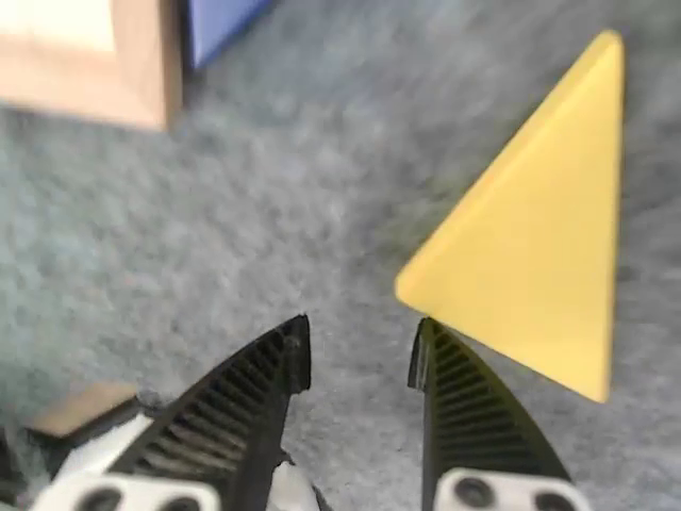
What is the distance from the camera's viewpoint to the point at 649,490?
16.5 centimetres

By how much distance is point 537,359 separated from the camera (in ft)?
0.444

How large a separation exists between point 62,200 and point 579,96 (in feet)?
0.402

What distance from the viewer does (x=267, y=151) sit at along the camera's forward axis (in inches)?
4.33

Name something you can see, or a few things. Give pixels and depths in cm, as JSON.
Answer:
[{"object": "yellow triangle", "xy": [532, 245], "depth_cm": 11.5}]

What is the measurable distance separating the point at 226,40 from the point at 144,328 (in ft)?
0.305

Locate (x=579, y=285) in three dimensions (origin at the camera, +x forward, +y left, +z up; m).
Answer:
(0.120, -0.060, -0.009)

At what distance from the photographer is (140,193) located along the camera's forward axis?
0.396 ft

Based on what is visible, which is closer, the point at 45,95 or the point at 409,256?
the point at 45,95

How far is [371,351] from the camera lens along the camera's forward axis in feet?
0.471

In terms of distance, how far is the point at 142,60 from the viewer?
92 mm

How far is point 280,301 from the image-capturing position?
0.447 feet

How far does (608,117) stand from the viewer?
95mm

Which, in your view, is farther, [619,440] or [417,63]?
[619,440]

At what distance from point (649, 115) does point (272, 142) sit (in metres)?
0.077

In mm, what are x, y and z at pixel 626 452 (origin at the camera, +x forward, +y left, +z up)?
(155, -93, -65)

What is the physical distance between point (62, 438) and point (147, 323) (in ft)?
0.286

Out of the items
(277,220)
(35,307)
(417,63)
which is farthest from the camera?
(35,307)
